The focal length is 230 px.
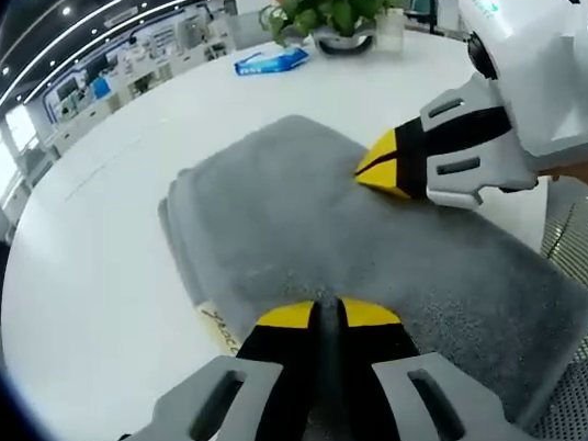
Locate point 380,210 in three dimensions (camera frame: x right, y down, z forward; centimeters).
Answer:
(5.9, -0.7, 15.2)

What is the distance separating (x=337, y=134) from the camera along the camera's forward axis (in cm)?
21.6

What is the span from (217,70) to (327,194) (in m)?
0.704

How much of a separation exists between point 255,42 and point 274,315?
7.501 feet

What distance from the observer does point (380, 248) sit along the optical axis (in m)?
0.136

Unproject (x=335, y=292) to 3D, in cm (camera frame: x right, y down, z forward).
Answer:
(2.2, 4.0, 12.5)

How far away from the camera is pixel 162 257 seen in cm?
17.6

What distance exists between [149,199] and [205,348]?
186 millimetres

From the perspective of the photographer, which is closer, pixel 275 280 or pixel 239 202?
pixel 275 280

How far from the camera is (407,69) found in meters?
0.385

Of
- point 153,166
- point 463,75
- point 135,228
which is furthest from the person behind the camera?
point 463,75

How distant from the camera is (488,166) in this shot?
0.267ft

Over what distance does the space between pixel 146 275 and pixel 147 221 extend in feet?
0.223

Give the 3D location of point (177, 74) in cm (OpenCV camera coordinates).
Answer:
(-133.7, -153.6, 192.7)

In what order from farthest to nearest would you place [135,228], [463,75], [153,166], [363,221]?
1. [463,75]
2. [153,166]
3. [135,228]
4. [363,221]

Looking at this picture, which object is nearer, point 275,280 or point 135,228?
point 275,280

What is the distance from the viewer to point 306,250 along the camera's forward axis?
14.3 cm

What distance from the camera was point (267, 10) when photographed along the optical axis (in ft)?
1.470

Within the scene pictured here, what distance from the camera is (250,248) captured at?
0.493 ft

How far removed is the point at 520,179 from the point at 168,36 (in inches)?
245.47

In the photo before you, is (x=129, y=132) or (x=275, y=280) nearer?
(x=275, y=280)

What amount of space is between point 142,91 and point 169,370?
5.354m

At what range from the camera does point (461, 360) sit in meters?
0.084
